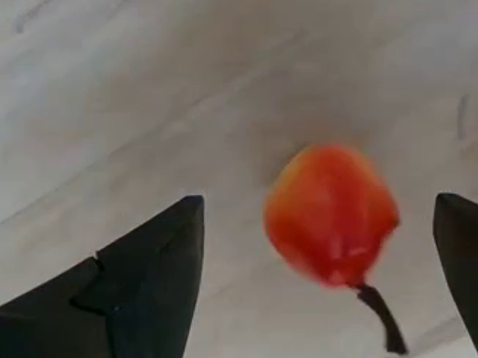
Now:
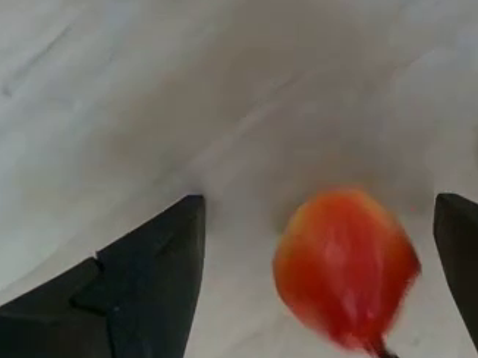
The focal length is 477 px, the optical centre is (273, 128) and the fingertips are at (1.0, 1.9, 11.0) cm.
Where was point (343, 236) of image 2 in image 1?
[332, 186]
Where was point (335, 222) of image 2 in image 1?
[324, 173]
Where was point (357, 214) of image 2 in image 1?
[344, 171]
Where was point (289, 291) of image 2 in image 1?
[279, 234]
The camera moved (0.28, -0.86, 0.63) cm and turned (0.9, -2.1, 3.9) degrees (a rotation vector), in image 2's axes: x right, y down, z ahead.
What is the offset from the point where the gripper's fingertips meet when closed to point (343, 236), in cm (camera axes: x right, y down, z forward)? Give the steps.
Match in image 1: (332, 186)
Lens distortion: small
With the camera's turn undone = (332, 186) rotated by (-0.9, 2.1, -3.9) degrees = (354, 189)
Parallax in y = 189 - 236 = -47 px
Pixels from centre = 189 - 128 = 61 px
Depth = (focal length * move down - pixels from centre * move ahead) / parallax = (477 * (-0.86) - 61 * 0.63) / (-47) = (-410.22 - 38.43) / (-47) = -448.65 / (-47) = 9.5 cm
Right of the camera = (x - centre x) * depth / focal length = (343 - 273) * 9.5 / 477 = 1.4 cm
Down from the camera = (y - centre y) * depth / focal length = (236 - 128) * 9.5 / 477 = 2.2 cm
Offset = (right, down, depth) - fingertips = (1.4, 2.2, 9.5) - (1.0, 1.9, 11.0) = (0.4, 0.3, -1.5) cm
Would closing now pinch that exact spot? yes
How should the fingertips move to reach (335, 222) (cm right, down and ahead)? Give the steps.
Match in image 1: (324, 173)
Lens distortion: small
With the camera's turn undone = (324, 173) rotated by (-0.9, 2.1, -3.9) degrees = (345, 177)
Parallax in y = 177 - 222 = -45 px
Pixels from centre = 177 - 128 = 49 px
Depth = (focal length * move down - pixels from centre * move ahead) / parallax = (477 * (-0.86) - 49 * 0.63) / (-45) = (-410.22 - 30.87) / (-45) = -441.09 / (-45) = 9.8 cm
Right of the camera = (x - centre x) * depth / focal length = (335 - 273) * 9.8 / 477 = 1.3 cm
Down from the camera = (y - centre y) * depth / focal length = (222 - 128) * 9.8 / 477 = 1.9 cm
Offset = (right, down, depth) - fingertips = (1.3, 1.9, 9.8) - (1.0, 1.9, 11.0) = (0.3, 0.0, -1.2) cm
Would closing now pinch that exact spot? yes
